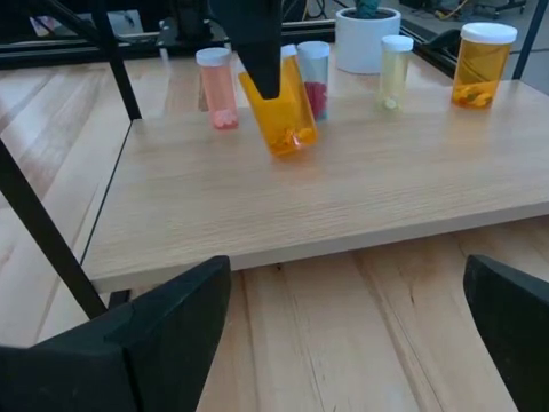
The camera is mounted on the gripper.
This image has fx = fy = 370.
- the tilted orange bottle seen at (278, 115) vs pixel (412, 79) farther: Pixel (412, 79).
- pixel (62, 87) vs pixel (478, 365) closest: Pixel (478, 365).
- pixel (245, 245) camera range: 23.1 cm.
- pixel (504, 135) compared to pixel (434, 197), nearer: Pixel (434, 197).
- pixel (478, 365) ↔ the tilted orange bottle seen at (278, 115) distance: 21.0 cm.
